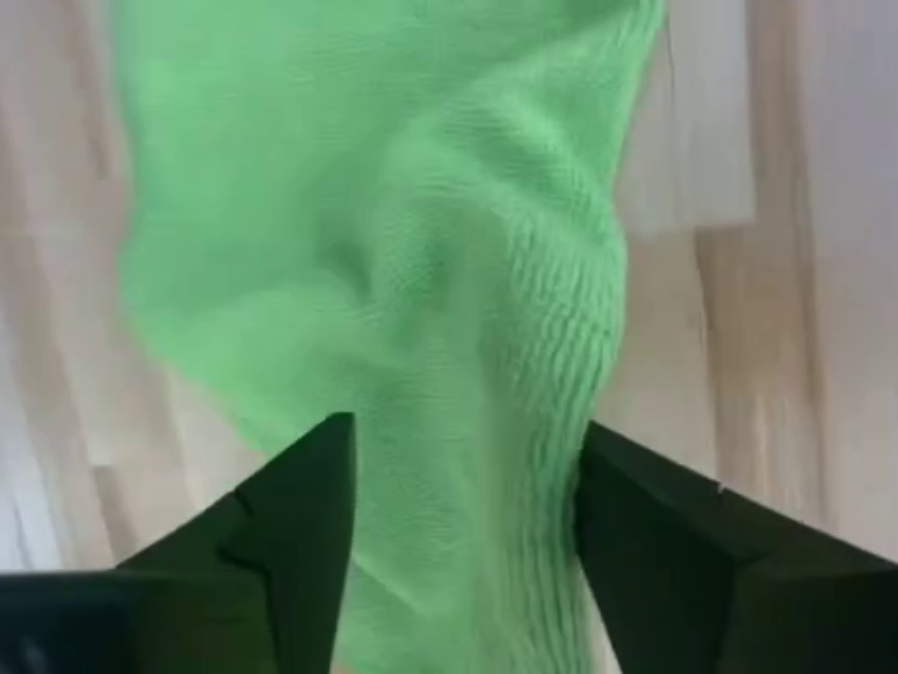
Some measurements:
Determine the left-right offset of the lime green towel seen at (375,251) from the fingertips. Left: 2.1 cm
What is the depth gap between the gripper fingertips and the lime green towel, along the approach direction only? About 6.1 cm
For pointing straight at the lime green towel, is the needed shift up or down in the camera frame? Up
